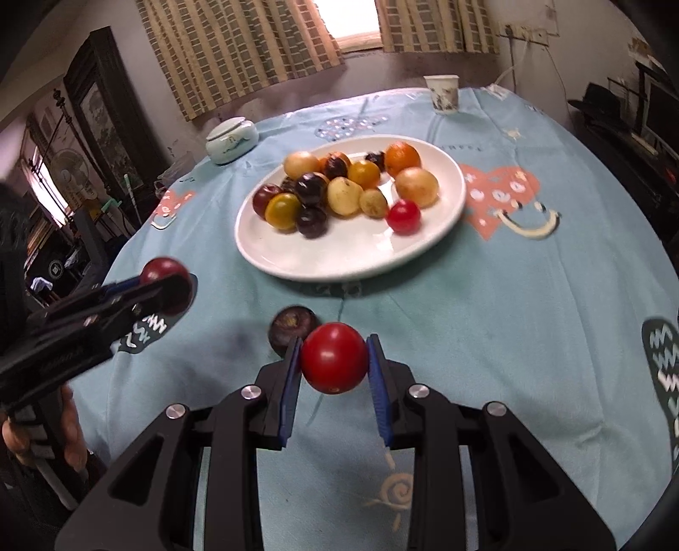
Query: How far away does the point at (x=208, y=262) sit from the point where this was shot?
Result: 30.7cm
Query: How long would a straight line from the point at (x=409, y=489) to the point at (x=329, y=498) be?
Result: 5.0cm
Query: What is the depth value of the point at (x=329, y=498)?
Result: 11.9cm
